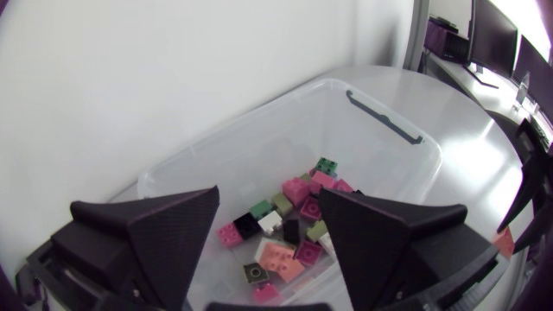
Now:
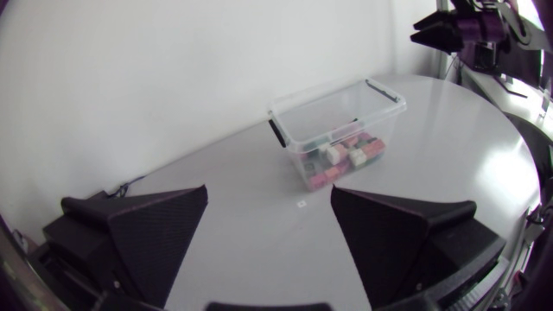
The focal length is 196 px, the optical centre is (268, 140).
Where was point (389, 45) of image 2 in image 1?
[349, 29]
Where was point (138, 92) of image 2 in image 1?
out of view
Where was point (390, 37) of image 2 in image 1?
[351, 19]
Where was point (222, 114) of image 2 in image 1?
[108, 160]
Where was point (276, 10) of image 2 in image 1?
out of view
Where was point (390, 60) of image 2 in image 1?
[350, 49]
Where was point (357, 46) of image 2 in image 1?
[309, 29]
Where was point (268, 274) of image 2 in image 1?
out of view
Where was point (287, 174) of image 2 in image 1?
[214, 271]
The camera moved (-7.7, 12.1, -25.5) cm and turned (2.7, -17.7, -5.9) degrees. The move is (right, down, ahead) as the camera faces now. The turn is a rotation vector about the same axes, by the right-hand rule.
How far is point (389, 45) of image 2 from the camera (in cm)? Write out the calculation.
In image 1: (349, 29)
Lens distortion: too large to triangulate
Depth ≈ 76.8 cm
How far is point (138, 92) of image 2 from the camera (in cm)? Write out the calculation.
In image 1: out of view, so can't triangulate
Depth ≈ 50.7 cm
